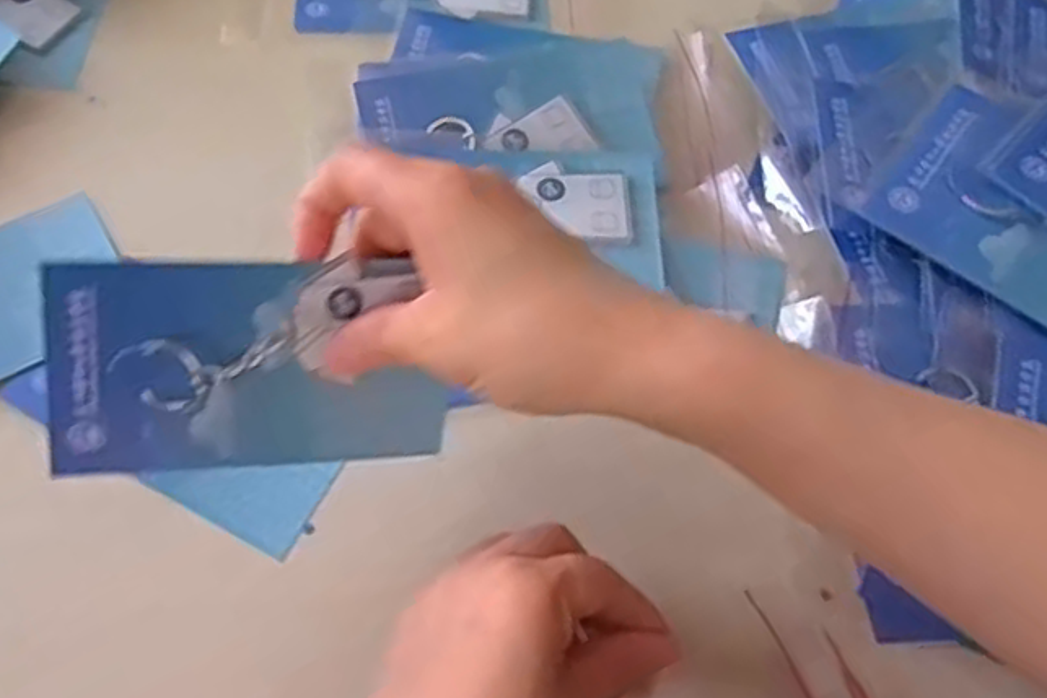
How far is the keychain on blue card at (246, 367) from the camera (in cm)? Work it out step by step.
Endpoints: (48, 408), (452, 395)
Actual size ≈ 13.6 cm
Size in pixels = √((452 - 48)² + (408 - 395)²) = 404 px
Focal length ≈ 990 px
Distance = focal length × actual size / size in pixels = 990 × 13.6 / 404 = 33.3 cm
